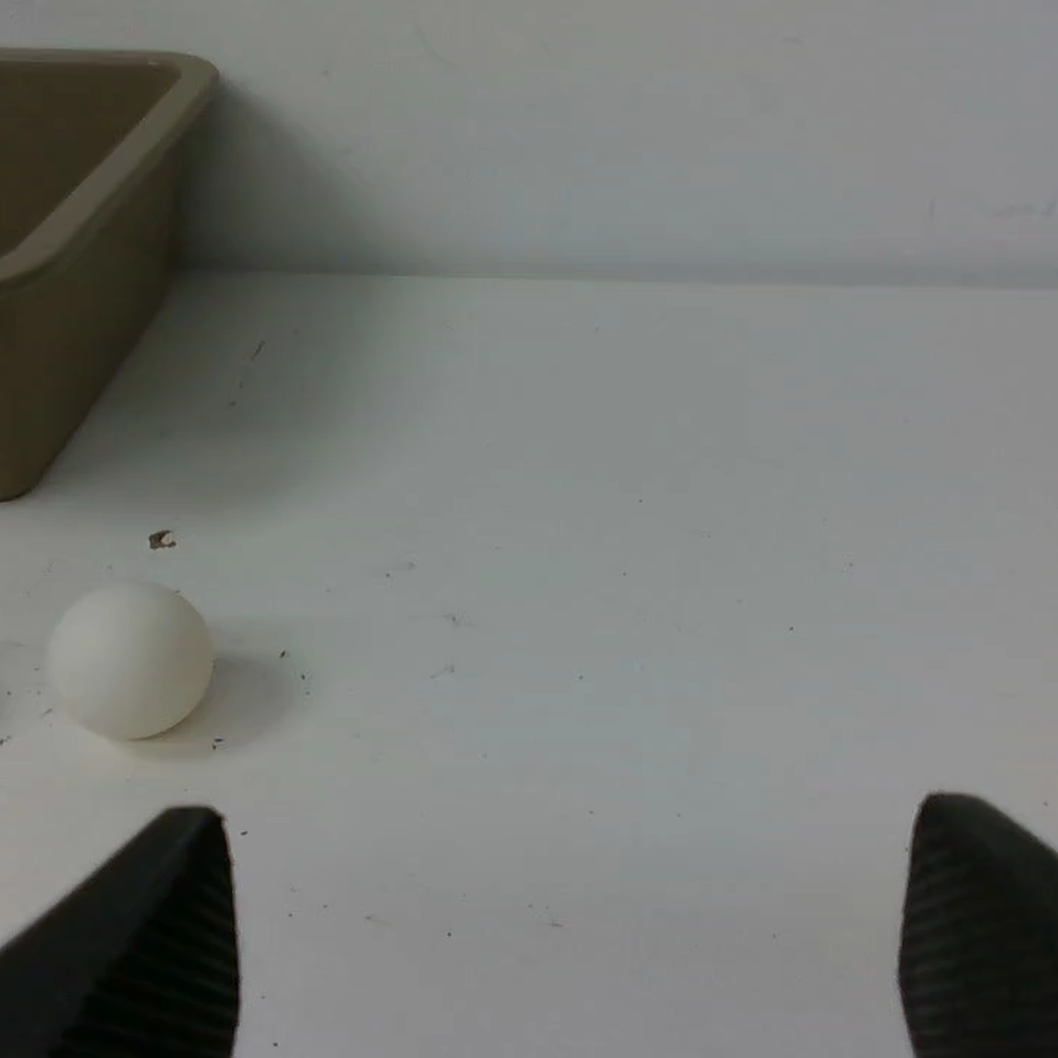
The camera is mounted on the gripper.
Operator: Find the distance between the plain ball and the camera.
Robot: About 33.1 cm.
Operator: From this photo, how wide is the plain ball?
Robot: Looks like 4.1 cm.
